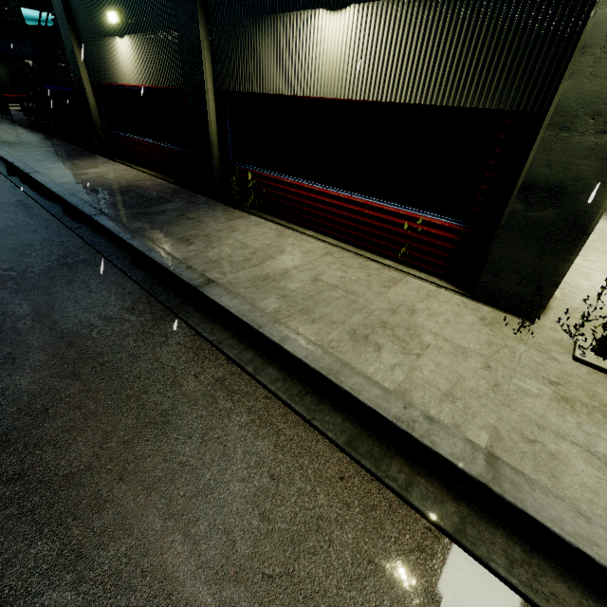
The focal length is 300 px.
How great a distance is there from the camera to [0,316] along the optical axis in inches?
161

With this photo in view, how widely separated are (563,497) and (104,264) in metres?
6.75

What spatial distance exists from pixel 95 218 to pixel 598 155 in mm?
8385

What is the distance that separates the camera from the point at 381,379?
3225mm

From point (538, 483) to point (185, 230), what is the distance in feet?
21.3

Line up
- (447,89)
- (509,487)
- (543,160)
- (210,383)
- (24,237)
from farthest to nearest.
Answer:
(24,237)
(447,89)
(543,160)
(210,383)
(509,487)

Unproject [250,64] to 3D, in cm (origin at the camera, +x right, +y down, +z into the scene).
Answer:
(-111, -505, 643)

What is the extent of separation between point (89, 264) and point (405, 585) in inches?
244

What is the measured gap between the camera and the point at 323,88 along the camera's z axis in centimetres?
556

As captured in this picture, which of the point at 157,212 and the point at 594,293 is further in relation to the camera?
the point at 157,212

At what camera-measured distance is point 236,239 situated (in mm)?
6098

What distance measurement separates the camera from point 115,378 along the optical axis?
3338 millimetres

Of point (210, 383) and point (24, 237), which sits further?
point (24, 237)

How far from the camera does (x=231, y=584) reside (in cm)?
200

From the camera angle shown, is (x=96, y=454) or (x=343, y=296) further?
(x=343, y=296)

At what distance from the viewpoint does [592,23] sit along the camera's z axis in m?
3.16

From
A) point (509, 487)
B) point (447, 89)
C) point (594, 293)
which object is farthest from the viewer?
point (594, 293)

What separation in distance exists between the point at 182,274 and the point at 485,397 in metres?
4.33

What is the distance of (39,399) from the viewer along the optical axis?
3059mm

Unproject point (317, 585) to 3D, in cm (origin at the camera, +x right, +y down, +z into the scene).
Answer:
(9, 188, 202)

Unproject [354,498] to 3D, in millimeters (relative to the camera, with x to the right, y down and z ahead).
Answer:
(415, 1595, 2484)

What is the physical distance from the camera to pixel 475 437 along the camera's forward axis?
2.72 metres

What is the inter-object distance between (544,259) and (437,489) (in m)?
3.51
